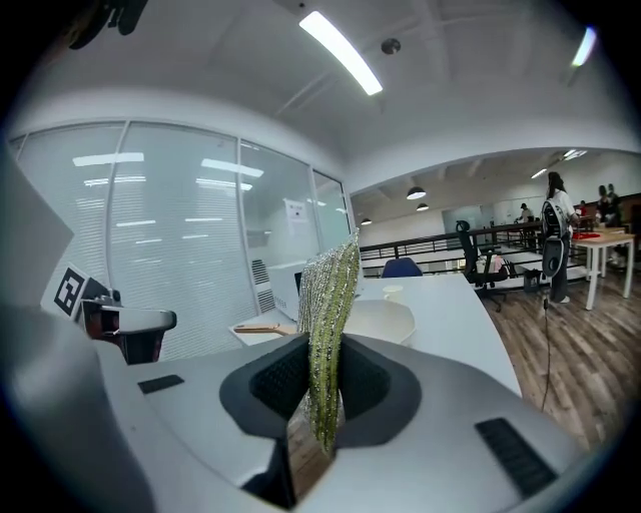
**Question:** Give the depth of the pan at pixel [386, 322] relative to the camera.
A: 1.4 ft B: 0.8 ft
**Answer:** A

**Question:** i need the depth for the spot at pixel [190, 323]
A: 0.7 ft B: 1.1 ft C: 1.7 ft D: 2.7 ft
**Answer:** D

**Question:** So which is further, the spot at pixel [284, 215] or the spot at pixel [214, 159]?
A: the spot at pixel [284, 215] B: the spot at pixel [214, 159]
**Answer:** A

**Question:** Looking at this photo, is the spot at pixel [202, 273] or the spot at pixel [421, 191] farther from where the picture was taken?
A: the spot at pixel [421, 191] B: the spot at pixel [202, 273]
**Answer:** A

